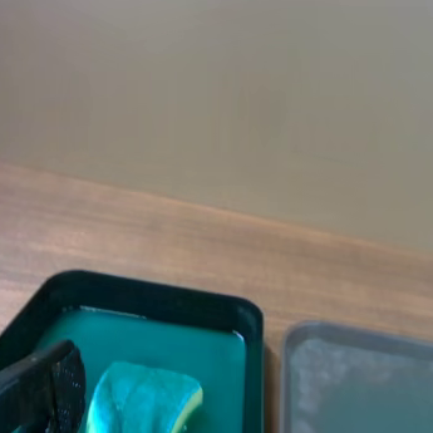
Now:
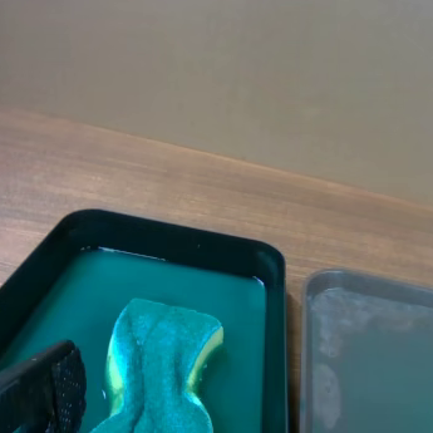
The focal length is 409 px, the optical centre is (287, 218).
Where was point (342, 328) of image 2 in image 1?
[320, 381]
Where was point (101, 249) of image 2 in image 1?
[82, 308]
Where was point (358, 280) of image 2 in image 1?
[336, 331]
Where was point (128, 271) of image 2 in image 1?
[109, 331]
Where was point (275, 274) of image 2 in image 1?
[254, 329]
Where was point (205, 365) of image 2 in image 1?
[184, 427]
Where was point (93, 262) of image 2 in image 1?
[75, 323]
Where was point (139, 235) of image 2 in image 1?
[121, 294]
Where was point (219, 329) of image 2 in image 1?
[197, 390]
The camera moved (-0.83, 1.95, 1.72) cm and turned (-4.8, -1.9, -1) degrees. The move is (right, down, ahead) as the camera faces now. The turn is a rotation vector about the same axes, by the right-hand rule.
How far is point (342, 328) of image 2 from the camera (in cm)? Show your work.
In image 1: (320, 381)
Lens distortion: small
Without the rotation = (320, 381) rotated by (4.8, 1.9, 1) degrees = (330, 344)
Disparity in y = 344 - 328 = 16 px
Pixels from centre = 344 - 218 = 126 px
Depth = (focal length × move down - pixels from centre × move ahead) / disparity = (409 × 1.95 - 126 × 1.72) / 16 = (797.55 - 216.72) / 16 = 580.83 / 16 = 36.3 cm
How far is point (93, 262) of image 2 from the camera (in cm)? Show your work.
In image 1: (75, 323)
Lens distortion: small
Without the rotation = (75, 323) rotated by (4.8, 1.9, 1) degrees = (94, 282)
Disparity in y = 282 - 262 = 20 px
Pixels from centre = 282 - 218 = 64 px
Depth = (focal length × move down - pixels from centre × move ahead) / disparity = (409 × 1.95 - 64 × 1.72) / 20 = (797.55 - 110.08) / 20 = 687.47 / 20 = 34.4 cm
